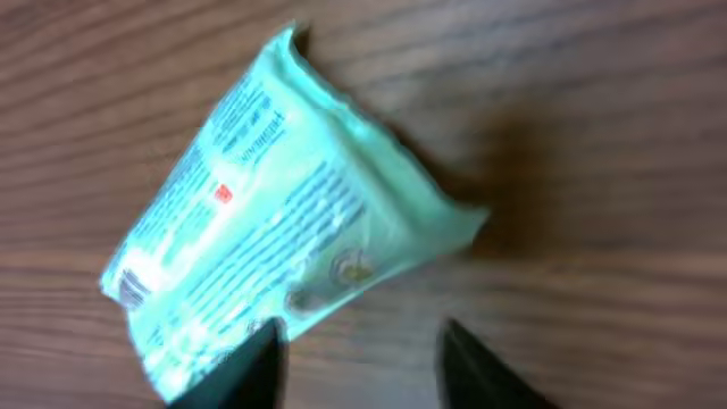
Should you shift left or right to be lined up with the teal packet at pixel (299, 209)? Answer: Left, I think.
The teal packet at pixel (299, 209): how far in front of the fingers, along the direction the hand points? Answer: 1.7 cm or so.
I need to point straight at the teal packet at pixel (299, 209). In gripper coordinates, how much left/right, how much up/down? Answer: The gripper should go 1.6 cm to the left and 2.8 cm up.
